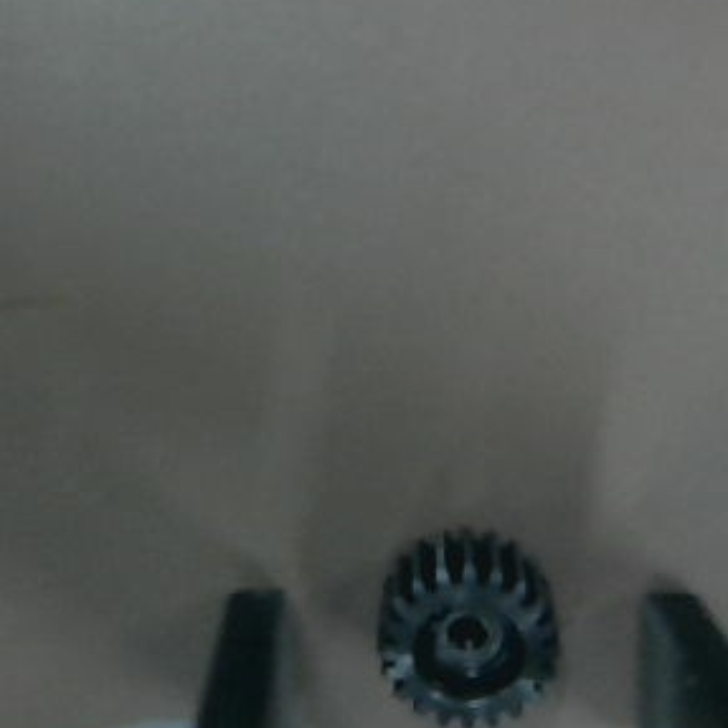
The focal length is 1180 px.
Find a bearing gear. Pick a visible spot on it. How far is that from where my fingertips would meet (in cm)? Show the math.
Where the fingertips would meet: at (460, 654), depth ≈ 16.0 cm
Bearing gear: at (468, 610), depth ≈ 14.5 cm
Ahead = object depth - fingertip depth = 14.5 - 16.0 = -1.5 cm
Right of the fingertips ≈ 0.0 cm
Down from the fingertips ≈ -1.1 cm
Distance = sqrt(ahead^2 + right^2 + down^2) = sqrt((-1.5)^2 + 0.0^2 + (-1.1)^2) = 1.9 cm
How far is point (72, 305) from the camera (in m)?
0.14
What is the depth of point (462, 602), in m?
0.14
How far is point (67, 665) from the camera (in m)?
0.16
